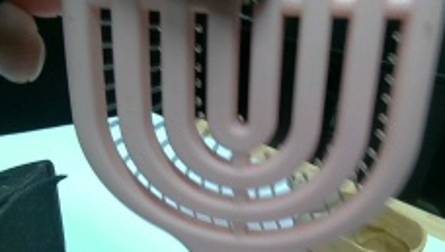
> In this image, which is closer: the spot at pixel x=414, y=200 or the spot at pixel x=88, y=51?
The spot at pixel x=88, y=51.
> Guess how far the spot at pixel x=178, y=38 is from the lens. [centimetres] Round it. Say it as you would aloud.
Seven centimetres.
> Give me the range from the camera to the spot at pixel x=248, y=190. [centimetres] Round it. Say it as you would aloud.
Eight centimetres.
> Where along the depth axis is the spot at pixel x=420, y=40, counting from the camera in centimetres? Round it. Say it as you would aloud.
Seven centimetres.
